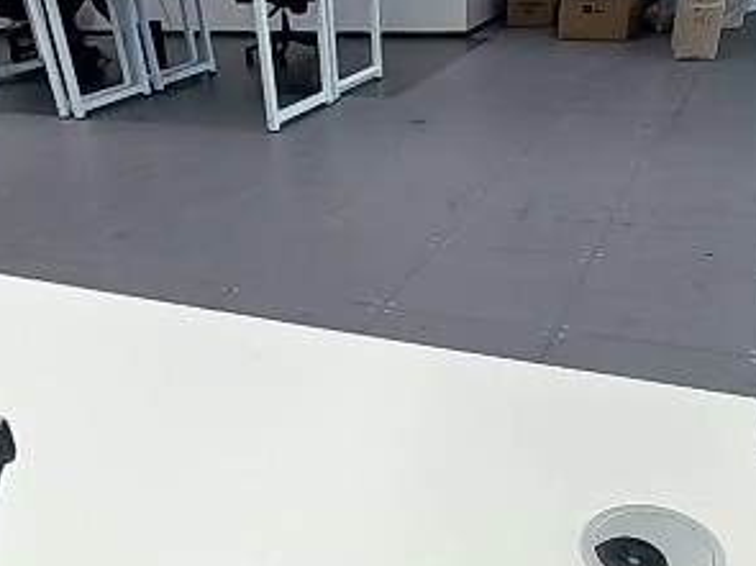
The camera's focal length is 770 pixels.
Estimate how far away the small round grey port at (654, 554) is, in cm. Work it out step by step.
True size ≈ 5.7 cm
Edges: (583, 554), (723, 554)
Size in the image = 723 − 583 = 140 px
Depth = focal length × true size / size in the image = 770 × 5.7 / 140 = 31.4 cm
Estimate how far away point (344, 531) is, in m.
0.353
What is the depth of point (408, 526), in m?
0.351
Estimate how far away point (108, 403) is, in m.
0.463
